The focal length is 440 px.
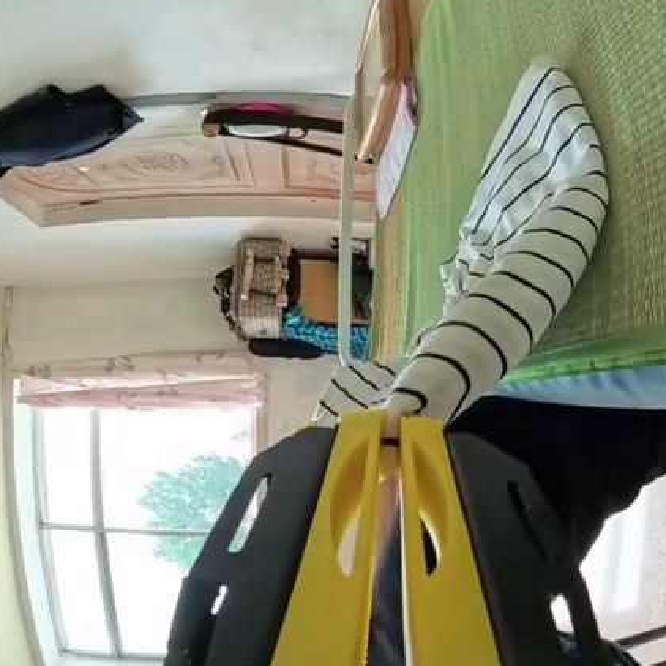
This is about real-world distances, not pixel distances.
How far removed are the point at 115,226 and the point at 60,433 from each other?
2261mm

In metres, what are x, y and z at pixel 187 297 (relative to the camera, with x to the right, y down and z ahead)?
(-1.302, -0.341, 3.887)

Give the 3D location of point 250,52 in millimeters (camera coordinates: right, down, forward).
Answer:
(-337, -1086, 1548)

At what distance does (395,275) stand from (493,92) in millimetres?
661

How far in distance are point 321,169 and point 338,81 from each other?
847 mm

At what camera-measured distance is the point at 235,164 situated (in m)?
2.469

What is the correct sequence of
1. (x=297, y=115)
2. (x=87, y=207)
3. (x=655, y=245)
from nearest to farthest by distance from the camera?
(x=655, y=245)
(x=297, y=115)
(x=87, y=207)

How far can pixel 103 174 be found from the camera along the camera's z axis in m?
2.426

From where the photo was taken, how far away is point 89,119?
5.368ft

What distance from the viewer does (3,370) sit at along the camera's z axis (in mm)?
3653

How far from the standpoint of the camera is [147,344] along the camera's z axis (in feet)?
12.590

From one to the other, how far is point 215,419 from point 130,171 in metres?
2.280

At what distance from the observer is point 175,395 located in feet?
12.307

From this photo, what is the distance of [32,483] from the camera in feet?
12.369

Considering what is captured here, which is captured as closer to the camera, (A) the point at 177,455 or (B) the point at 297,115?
(B) the point at 297,115

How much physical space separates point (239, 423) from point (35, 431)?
2143 millimetres

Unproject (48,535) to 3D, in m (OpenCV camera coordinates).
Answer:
(-3.034, 1.906, 3.748)

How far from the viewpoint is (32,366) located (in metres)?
3.684

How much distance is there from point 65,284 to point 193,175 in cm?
213.6

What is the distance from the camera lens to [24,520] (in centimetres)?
356.3

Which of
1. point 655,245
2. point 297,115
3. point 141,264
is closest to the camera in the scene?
point 655,245

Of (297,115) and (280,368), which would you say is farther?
(280,368)

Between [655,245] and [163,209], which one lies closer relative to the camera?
[655,245]
